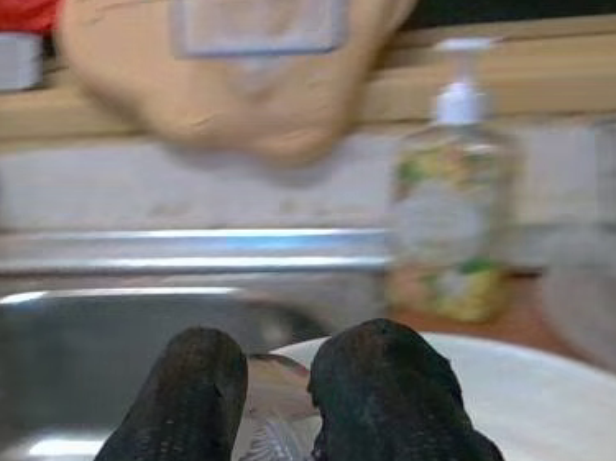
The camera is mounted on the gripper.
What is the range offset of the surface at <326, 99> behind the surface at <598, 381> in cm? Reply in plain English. About 31.8 cm further away.
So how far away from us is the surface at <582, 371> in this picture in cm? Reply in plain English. Somewhere near 23.6 cm.
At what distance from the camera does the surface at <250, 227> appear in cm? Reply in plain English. Its depth is about 59.7 cm.
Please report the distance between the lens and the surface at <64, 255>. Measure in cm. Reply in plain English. It's roughly 58.4 cm from the lens.
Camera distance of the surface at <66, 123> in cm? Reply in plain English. It's roughly 59.5 cm from the lens.
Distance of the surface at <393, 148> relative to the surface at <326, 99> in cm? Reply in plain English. Roughly 7.1 cm.
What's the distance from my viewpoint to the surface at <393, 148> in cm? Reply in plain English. It's about 57.1 cm away.
